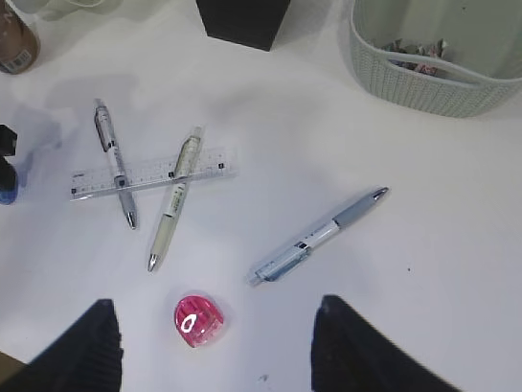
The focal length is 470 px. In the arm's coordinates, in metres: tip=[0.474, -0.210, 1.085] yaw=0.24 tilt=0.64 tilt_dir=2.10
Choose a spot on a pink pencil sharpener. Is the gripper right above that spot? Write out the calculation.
Pink pencil sharpener: at (197, 320)
Where the gripper would land: (277, 302)
Gap right in the picture ≈ -0.067 m
Gap up in the picture ≈ -0.014 m
Picture right, in the arm's axes = (cos(yaw), sin(yaw)) = (cos(0.24), sin(0.24)) = (0.971, 0.238)
Picture up, in the arm's axes = (-sin(yaw), cos(yaw)) = (-0.238, 0.971)
Move = gap right × picture right + gap up × picture up = -0.067 × (0.971, 0.238) + (-0.014) × (-0.238, 0.971) = (-0.062, -0.030) m
Goal = tip + move = (0.474, -0.210) + (-0.062, -0.030) = (0.412, -0.240) m
Distance to move = √((-0.062)² + (-0.030)²) = 0.069 m
Lined up (within 0.02 m)? 0.069 ≥ 0.02, so no
